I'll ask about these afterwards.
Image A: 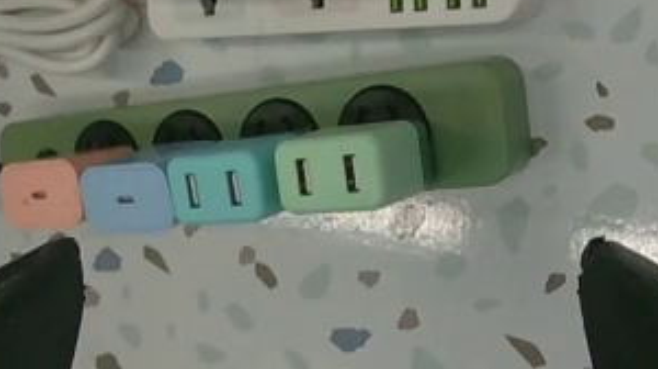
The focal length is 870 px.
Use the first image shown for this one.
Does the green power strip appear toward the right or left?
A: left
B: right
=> B: right
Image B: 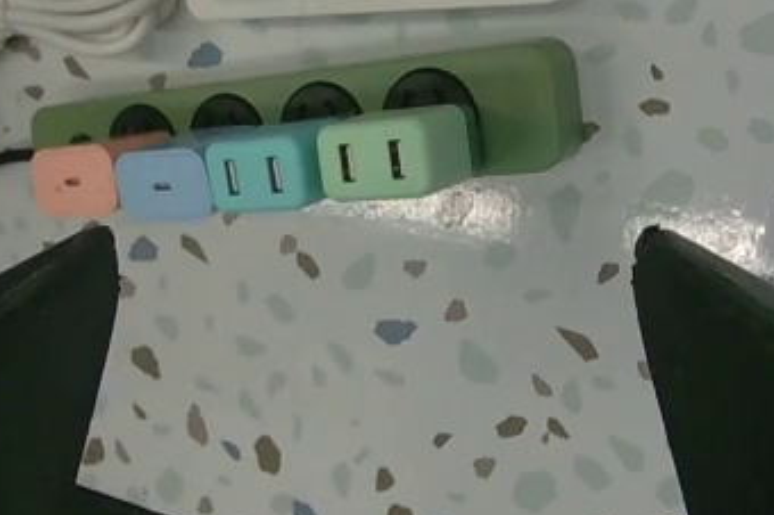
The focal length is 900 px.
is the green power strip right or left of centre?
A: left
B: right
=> B: right
